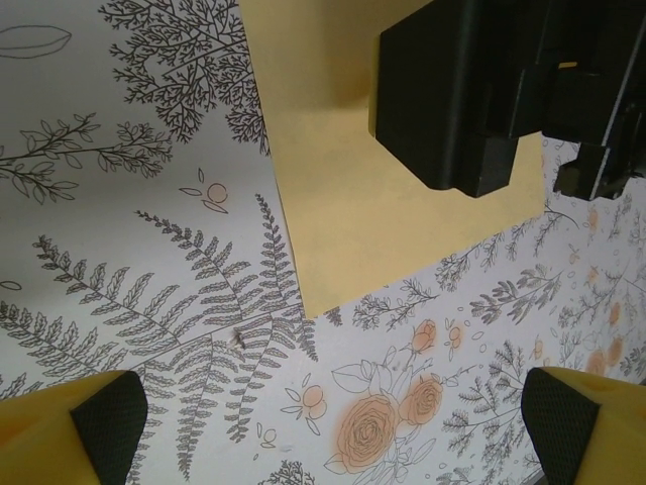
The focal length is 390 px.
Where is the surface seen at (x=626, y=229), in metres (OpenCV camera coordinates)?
(0.270, -0.012, 0.351)

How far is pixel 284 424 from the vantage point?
6.75 inches

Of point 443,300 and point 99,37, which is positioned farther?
point 443,300

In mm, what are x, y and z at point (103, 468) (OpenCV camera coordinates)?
(-45, 46, 79)

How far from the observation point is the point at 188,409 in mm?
147

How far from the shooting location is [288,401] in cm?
17.1

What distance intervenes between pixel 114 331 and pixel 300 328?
0.237 feet

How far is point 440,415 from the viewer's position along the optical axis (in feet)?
0.758

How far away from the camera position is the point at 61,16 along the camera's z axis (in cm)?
11.4

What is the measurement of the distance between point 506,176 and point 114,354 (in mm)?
145

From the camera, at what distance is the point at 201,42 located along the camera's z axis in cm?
13.6

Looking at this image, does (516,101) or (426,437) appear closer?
(516,101)

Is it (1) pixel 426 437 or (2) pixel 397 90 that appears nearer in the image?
(2) pixel 397 90

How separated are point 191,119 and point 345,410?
0.147m

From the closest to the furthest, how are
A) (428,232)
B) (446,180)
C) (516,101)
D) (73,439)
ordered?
1. (73,439)
2. (516,101)
3. (446,180)
4. (428,232)

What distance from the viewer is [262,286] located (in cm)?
15.9

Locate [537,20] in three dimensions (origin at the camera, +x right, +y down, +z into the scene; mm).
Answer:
(53, -56, 97)

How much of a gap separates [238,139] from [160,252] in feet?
0.163

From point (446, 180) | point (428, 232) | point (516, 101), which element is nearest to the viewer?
point (516, 101)

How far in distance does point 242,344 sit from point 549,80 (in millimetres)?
136

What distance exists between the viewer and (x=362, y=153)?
0.180m

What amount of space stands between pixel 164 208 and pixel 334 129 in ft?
0.257

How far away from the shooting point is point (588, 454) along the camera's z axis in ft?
0.235
